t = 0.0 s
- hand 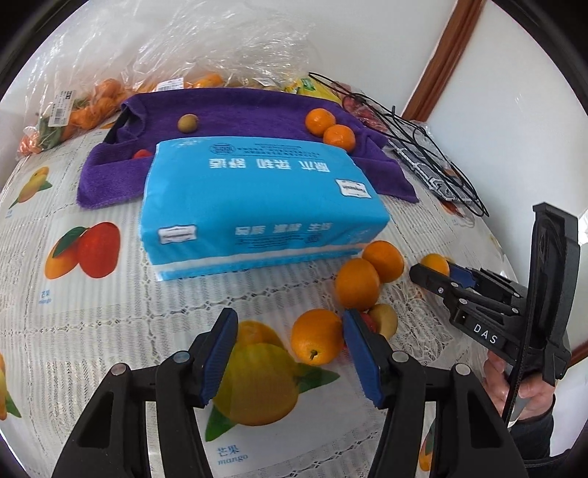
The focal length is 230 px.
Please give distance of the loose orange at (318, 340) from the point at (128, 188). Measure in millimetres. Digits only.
180

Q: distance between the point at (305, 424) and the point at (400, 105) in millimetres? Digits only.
778

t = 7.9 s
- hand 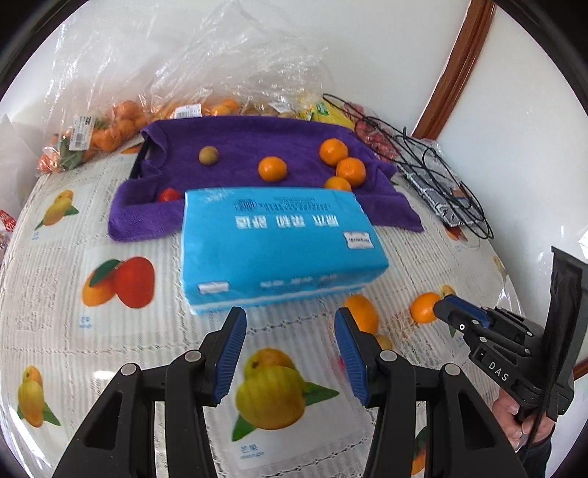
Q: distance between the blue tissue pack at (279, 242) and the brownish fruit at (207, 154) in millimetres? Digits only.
185

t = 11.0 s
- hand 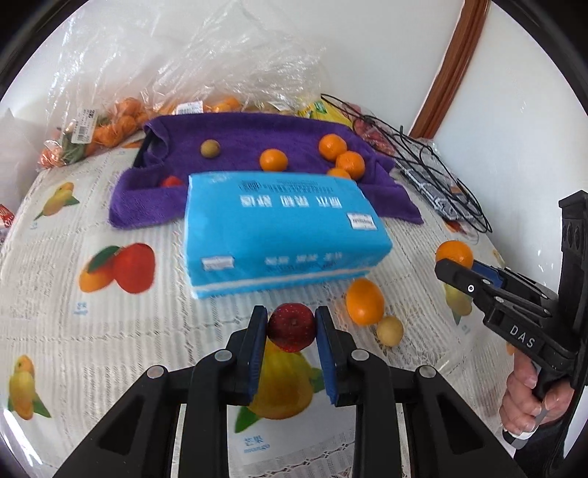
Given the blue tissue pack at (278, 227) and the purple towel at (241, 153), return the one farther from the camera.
purple towel

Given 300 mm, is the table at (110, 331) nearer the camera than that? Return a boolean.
True

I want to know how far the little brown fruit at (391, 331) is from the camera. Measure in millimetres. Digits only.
165

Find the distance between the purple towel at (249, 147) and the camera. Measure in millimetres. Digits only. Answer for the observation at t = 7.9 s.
311

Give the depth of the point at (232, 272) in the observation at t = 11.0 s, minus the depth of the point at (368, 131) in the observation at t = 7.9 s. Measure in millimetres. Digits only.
-242

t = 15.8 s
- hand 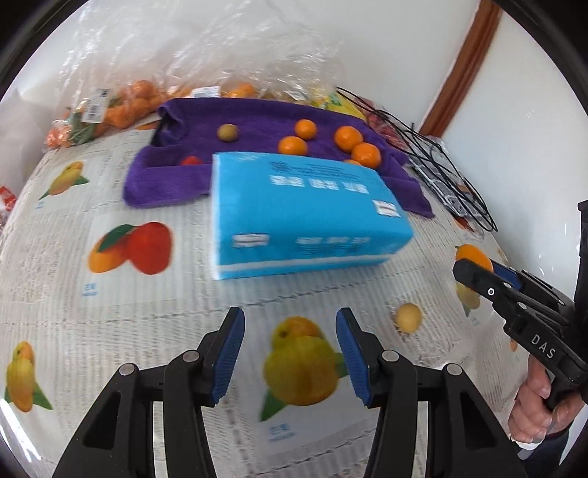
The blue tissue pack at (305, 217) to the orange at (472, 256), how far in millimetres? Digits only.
138

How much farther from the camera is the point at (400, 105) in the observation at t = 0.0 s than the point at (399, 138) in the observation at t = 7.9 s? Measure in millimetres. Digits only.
107

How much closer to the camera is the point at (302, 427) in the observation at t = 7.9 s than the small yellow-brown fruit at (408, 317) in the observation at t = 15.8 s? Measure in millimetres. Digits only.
34

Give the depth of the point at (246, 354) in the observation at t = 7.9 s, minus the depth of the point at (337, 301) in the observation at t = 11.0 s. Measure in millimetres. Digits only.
-33

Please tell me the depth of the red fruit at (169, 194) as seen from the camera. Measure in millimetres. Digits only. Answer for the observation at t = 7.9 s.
197

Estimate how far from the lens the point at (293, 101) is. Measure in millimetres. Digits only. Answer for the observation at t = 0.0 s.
317

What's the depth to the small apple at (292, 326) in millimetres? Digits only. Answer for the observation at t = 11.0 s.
104

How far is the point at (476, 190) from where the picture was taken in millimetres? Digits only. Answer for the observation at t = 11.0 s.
465

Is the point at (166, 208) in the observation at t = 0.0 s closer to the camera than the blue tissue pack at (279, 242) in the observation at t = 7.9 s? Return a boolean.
True

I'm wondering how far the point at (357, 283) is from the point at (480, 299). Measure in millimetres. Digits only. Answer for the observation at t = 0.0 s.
103

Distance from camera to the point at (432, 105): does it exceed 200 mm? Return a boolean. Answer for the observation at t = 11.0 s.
True

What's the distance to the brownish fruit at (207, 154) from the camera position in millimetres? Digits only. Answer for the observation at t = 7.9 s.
253

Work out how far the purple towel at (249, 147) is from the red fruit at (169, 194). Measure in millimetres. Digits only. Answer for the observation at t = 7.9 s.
165

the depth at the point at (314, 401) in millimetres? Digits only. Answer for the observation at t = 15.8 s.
125

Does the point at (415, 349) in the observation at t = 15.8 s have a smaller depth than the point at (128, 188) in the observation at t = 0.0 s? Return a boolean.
False

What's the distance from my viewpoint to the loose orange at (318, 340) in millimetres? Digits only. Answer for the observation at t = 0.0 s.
115

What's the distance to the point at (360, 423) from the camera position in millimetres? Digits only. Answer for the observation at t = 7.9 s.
140

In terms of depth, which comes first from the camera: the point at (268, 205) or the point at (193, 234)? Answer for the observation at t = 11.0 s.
point at (193, 234)

